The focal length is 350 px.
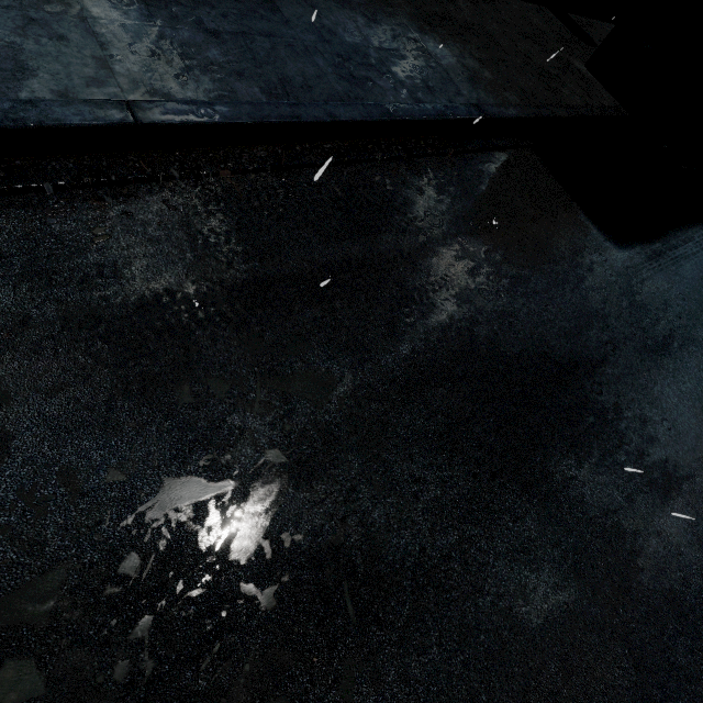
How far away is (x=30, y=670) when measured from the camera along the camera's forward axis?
5.96 feet

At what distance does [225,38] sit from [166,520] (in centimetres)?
525

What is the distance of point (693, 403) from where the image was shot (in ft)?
15.4

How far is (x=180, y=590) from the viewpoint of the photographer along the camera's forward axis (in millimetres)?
2146

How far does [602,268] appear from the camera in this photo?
5.39m

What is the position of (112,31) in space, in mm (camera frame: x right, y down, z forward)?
(-2476, -3318, 3643)

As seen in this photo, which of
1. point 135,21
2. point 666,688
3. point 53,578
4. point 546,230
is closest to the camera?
point 53,578

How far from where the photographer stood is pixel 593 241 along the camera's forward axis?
18.6ft

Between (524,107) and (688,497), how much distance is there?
649 cm

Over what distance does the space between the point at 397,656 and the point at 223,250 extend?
3470 millimetres

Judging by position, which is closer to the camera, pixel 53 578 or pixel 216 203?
pixel 53 578

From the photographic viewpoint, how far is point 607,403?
4.14 m

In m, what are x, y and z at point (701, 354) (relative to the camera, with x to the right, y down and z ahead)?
(5.27, 0.04, 5.29)

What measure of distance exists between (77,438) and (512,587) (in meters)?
3.41

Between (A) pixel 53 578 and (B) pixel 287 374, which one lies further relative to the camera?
(B) pixel 287 374

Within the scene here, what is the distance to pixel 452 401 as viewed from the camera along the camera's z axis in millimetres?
3412

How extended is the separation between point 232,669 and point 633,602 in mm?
3413

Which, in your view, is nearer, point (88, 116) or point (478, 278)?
point (88, 116)

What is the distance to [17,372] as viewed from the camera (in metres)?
2.34

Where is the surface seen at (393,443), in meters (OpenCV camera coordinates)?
(0.36, 0.79, 3.02)

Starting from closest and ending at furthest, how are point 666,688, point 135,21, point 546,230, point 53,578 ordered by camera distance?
point 53,578
point 666,688
point 135,21
point 546,230

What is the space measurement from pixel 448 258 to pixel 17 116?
13.8 feet

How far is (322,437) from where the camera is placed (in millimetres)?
2838
